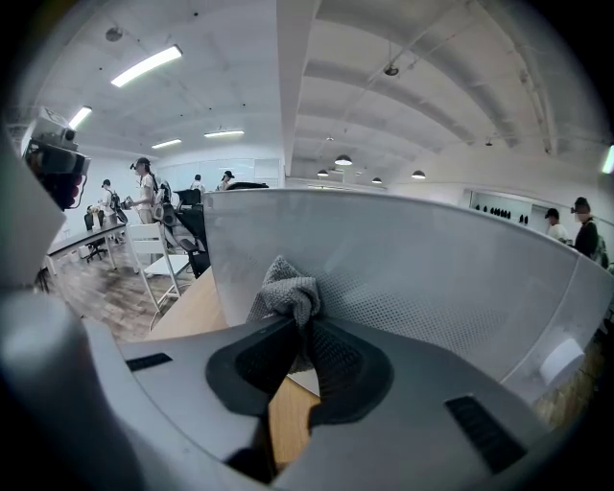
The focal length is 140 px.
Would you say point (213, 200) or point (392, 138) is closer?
point (213, 200)

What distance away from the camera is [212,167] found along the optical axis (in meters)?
4.595

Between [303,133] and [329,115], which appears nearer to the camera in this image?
[329,115]

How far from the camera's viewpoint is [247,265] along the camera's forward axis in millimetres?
145

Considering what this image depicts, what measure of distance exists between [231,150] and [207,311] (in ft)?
19.798

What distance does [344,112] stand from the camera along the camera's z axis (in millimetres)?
3135

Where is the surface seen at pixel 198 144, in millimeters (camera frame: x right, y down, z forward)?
(-4016, -3819, 4039)

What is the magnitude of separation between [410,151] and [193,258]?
7179mm

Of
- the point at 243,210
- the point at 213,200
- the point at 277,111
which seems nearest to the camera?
the point at 243,210

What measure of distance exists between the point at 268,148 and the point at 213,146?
2.093 meters

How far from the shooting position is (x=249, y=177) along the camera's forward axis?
16.248 ft

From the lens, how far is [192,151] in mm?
4165

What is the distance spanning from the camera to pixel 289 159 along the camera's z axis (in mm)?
4074

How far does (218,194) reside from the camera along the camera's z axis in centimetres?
16.0

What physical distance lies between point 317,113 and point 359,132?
1.620 metres

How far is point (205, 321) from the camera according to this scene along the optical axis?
273 mm

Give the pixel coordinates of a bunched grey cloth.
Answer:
(288, 290)

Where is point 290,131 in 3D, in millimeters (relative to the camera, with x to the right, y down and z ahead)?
(-270, -1994, 2147)
